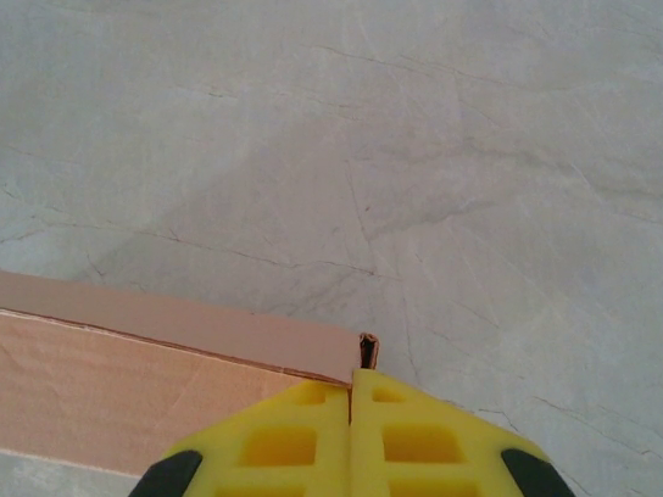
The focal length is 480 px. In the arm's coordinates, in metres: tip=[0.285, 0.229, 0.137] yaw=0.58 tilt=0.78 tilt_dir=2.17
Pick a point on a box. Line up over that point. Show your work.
Box: at (88, 375)
Going straight down, the gripper lands at: (352, 386)
Offset right in the image ~ -0.062 m
Offset up in the image ~ 0.004 m
Image right, in the arm's axes = (cos(yaw), sin(yaw)) = (cos(0.58), sin(0.58)) = (0.836, 0.548)
Image up, in the arm's axes = (-sin(yaw), cos(yaw)) = (-0.548, 0.836)
Move = offset right * image right + offset up * image up = -0.062 * (0.836, 0.548) + 0.004 * (-0.548, 0.836) = (-0.054, -0.031) m
New position = tip + move = (0.285, 0.229) + (-0.054, -0.031) = (0.231, 0.198) m
Distance to move = sqrt((-0.054)**2 + (-0.031)**2) = 0.062 m
Lined up already (within 0.02 m)? 0.062 >= 0.02, so no
